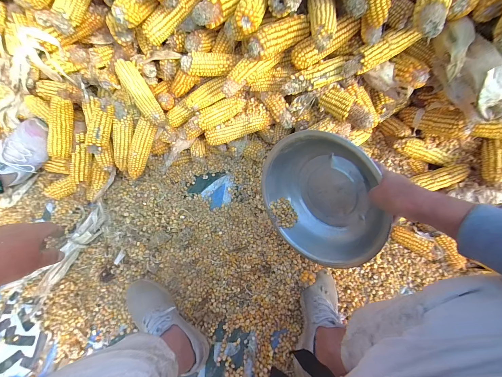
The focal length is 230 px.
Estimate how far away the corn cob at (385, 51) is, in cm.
47.7
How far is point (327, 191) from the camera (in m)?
0.447
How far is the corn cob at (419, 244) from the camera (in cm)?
63.4
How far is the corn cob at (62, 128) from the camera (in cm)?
59.9
